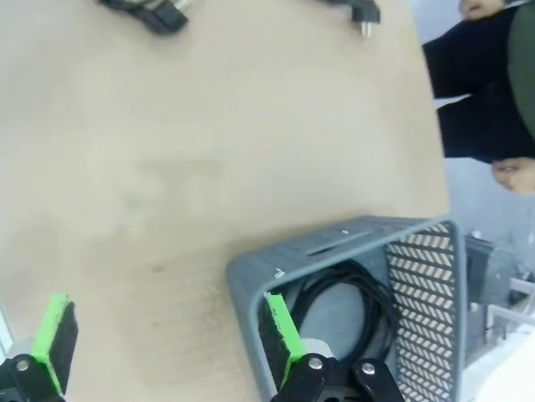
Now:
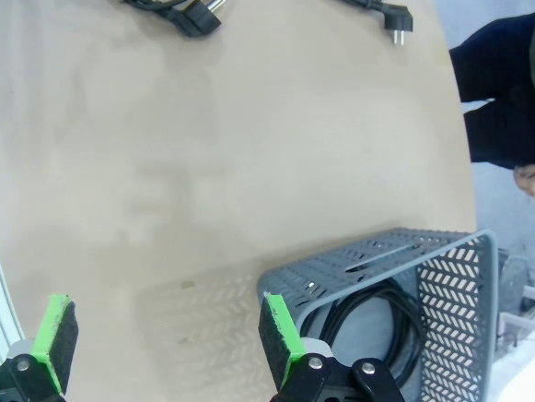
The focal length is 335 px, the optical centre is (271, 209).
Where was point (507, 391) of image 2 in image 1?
[490, 382]
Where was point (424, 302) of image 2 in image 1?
[395, 290]
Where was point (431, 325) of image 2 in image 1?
[403, 313]
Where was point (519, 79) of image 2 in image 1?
[497, 71]
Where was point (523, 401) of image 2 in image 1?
[508, 392]
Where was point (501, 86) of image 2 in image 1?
[478, 82]
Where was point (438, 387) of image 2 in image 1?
[414, 375]
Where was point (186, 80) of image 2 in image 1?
[156, 75]
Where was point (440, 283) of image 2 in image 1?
[410, 270]
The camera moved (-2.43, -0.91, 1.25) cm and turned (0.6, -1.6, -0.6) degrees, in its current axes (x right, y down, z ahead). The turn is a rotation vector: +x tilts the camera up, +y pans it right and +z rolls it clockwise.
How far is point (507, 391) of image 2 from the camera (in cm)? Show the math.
Match in image 1: (490, 382)
Lens distortion: too large to triangulate
Depth ≈ 50.1 cm
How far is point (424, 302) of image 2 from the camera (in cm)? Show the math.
Match in image 1: (395, 290)
Lens distortion: too large to triangulate
Depth ≈ 38.5 cm
